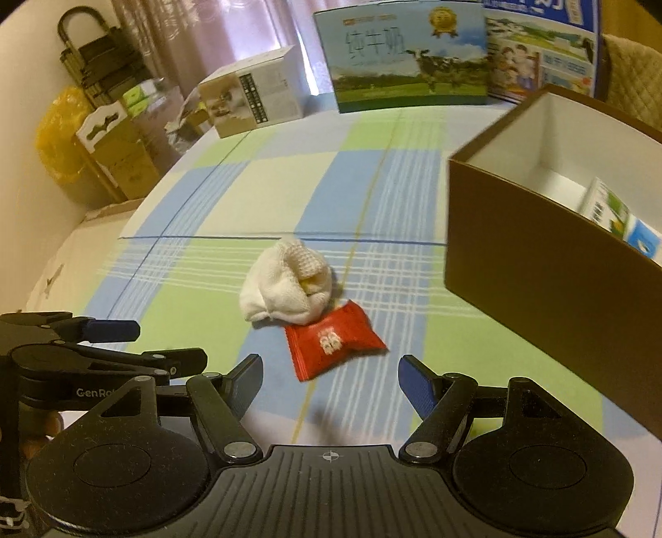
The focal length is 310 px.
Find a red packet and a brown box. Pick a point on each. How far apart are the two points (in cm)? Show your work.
Red packet: at (322, 344), depth: about 21.6 cm
Brown box: at (525, 258), depth: about 15.3 cm
Offset in the image plane: about 13.1 cm
Depth offset = 21.6 - 15.3 = 6.3 cm
Straight-line distance = sqrt(offset in the image plane^2 + depth offset^2) = sqrt(13.1^2 + 6.3^2) = 14.5 cm
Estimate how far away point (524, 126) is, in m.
0.211
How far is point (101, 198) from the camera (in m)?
1.219
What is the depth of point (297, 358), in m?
0.227
